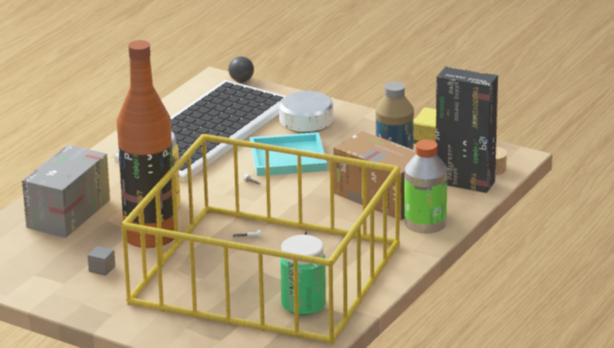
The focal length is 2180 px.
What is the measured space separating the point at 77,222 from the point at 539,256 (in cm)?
165.4

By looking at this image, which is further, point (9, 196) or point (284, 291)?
point (9, 196)

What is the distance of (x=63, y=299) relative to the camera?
2.980 metres

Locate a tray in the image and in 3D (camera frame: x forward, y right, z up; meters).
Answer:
(288, 161), at (3.312, -0.028, 0.019)

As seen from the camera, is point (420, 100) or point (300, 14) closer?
point (420, 100)

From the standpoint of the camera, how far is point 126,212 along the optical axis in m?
3.085

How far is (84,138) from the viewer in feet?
16.669

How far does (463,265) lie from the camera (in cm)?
454.7

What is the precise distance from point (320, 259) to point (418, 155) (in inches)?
13.10

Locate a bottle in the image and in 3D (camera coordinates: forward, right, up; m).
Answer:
(395,116), at (3.250, 0.132, 0.086)

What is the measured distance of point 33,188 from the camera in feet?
10.206

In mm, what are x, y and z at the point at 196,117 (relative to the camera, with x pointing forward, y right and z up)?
(3415, -173, 88)

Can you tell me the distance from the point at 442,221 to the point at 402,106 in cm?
22.0

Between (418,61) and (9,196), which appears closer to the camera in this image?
(9,196)

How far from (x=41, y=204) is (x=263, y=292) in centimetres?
42.0

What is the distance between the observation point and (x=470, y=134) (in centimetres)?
318.5

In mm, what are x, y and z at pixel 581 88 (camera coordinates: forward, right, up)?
(5263, 664, 206)

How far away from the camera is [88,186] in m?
3.153

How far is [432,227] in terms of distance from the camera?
3116 mm
